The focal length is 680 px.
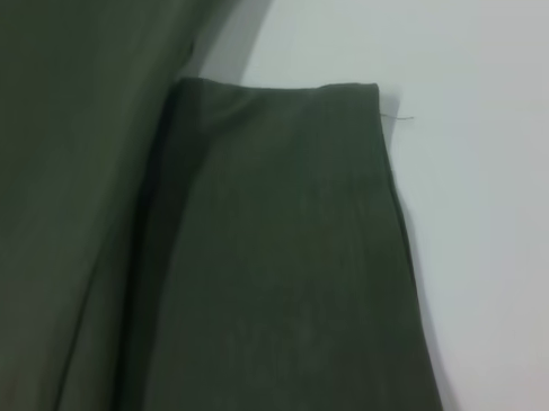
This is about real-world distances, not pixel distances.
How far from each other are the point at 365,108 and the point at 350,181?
0.030 m

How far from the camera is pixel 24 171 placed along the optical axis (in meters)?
0.260

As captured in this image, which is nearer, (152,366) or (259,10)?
(152,366)

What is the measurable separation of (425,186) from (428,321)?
5.0 centimetres

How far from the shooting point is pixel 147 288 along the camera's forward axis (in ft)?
0.786

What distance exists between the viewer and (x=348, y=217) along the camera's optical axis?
24.4cm

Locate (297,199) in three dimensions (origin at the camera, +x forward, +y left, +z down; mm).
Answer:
(248, -8, -2)

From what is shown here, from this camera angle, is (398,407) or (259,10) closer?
(398,407)

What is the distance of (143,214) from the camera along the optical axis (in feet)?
0.817

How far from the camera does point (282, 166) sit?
0.254 m

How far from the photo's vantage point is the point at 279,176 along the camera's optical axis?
252 mm

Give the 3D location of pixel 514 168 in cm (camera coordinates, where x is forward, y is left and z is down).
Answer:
(25.3, -8.8, -1.4)

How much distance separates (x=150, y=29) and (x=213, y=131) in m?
0.054

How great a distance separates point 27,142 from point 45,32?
5.1 cm

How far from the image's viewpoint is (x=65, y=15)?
11.23 inches

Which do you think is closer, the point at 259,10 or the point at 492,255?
the point at 492,255

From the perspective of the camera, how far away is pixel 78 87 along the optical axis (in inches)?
10.72

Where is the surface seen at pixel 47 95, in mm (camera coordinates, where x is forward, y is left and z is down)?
(272, 90, -44)

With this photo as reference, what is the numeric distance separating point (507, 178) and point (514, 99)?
0.113 ft

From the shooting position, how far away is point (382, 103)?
265mm

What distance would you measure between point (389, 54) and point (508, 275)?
0.324ft
